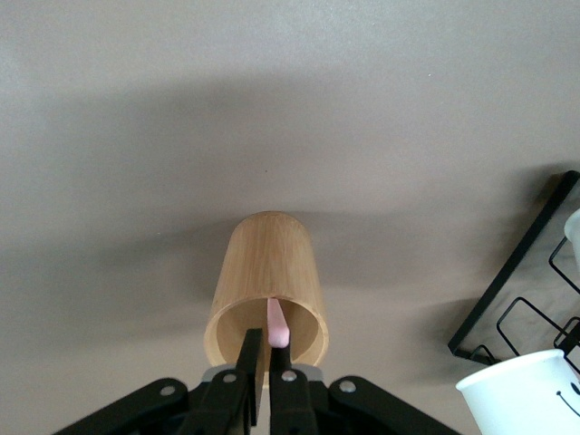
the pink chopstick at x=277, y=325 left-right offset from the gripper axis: right 0.004 meters
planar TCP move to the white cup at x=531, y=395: right 0.198 meters, then down 0.090 meters
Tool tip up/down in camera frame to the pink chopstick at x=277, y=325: up
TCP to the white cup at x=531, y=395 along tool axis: 0.095 meters
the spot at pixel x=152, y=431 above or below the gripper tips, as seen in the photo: below
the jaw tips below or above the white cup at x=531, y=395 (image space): above
